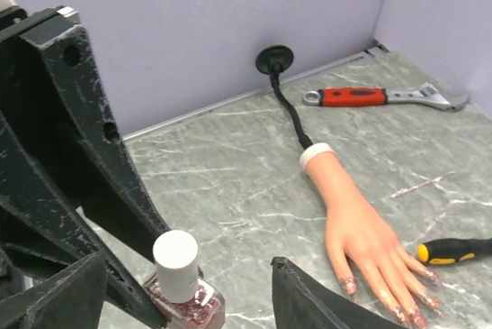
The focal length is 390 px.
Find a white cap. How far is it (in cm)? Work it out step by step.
Position in the image: (174, 247)
Endpoints: (156, 266), (197, 266)
Size in pixels = 197 - 156 = 41 px
True size ≈ 1.5 cm
Distance = focal length × true size / size in pixels = 390 × 1.5 / 41 = 14.3 cm
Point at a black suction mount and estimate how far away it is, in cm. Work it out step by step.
Position in the image: (275, 54)
Endpoints: (255, 59), (292, 59)
Size in pixels = 292 - 255 = 37 px
True size ≈ 6.3 cm
Distance = focal length × true size / size in pixels = 390 × 6.3 / 37 = 66.4 cm
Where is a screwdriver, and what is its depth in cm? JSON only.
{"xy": [442, 251], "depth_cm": 44.8}
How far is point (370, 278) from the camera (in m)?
0.443
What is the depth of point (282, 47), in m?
0.659
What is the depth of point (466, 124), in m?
0.597
